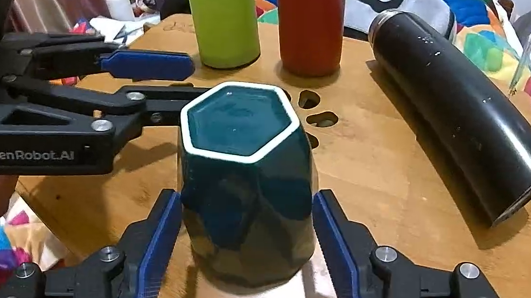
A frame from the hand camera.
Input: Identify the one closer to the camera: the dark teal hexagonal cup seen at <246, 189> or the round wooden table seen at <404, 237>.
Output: dark teal hexagonal cup
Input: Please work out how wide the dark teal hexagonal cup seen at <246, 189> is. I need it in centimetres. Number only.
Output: 5.4
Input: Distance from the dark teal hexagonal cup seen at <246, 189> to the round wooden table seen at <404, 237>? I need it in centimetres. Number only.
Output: 12.1
